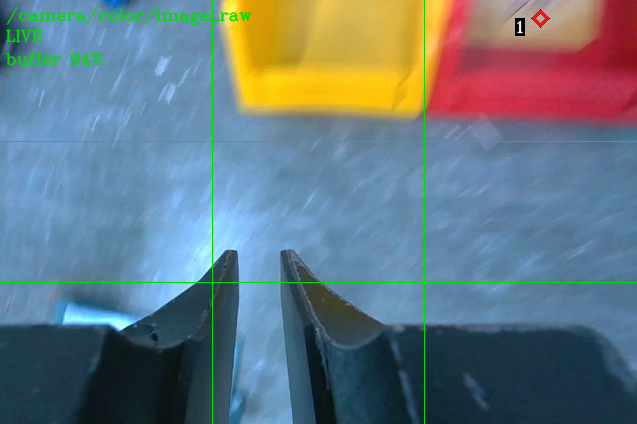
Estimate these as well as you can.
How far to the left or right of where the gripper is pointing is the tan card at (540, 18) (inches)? right by 7.1
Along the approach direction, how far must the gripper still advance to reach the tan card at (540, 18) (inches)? 6.8
